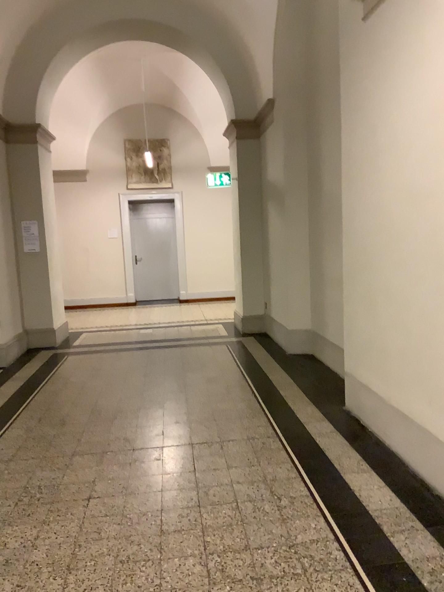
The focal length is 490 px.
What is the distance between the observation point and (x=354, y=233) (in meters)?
3.67

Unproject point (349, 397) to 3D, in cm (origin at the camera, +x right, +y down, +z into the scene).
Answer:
(99, 84, 382)

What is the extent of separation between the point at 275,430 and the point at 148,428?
3.06 ft

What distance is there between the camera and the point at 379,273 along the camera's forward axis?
3258 mm

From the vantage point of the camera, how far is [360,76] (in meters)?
3.39

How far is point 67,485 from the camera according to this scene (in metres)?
2.84

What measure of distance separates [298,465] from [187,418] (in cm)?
110

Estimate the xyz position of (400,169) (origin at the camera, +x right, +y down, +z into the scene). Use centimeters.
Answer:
(104, -70, 287)

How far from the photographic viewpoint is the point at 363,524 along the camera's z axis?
234cm

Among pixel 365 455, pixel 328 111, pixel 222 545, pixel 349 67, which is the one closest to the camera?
pixel 222 545

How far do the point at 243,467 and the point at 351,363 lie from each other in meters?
1.35

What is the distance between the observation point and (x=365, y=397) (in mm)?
3625

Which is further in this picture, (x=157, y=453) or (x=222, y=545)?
(x=157, y=453)

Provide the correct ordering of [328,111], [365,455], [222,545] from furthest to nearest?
[328,111] > [365,455] > [222,545]

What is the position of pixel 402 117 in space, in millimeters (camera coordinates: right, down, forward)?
(1030, -974, 2799)

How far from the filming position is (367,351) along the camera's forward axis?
3574mm

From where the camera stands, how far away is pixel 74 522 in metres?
2.47

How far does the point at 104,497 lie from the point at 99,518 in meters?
0.20

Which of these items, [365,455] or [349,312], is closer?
[365,455]

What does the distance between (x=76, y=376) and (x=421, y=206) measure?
3.71 m

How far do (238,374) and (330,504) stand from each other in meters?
2.42

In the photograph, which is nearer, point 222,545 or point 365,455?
point 222,545

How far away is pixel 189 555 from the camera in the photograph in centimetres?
219
